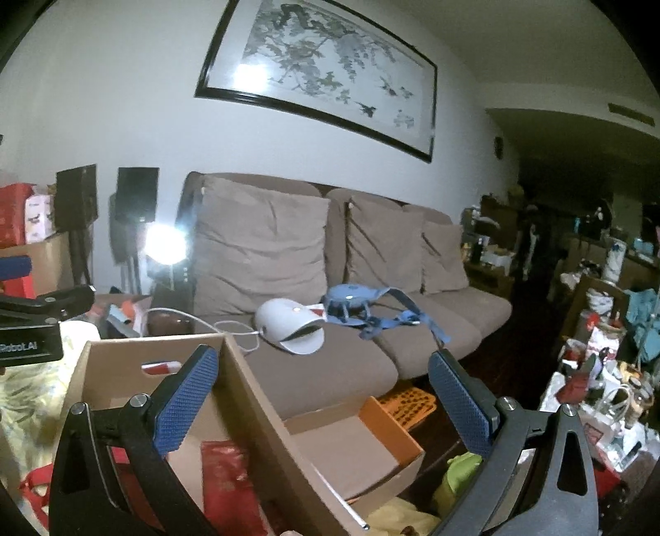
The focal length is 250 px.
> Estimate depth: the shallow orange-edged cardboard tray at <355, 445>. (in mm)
590 mm.
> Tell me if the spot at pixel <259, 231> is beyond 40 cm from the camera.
Yep.
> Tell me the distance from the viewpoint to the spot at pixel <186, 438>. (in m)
0.262 m.
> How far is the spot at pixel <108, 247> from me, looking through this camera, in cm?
87.5 cm.
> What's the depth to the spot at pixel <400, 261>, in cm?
133.0 cm.
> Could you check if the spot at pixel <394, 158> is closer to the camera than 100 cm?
Nope.
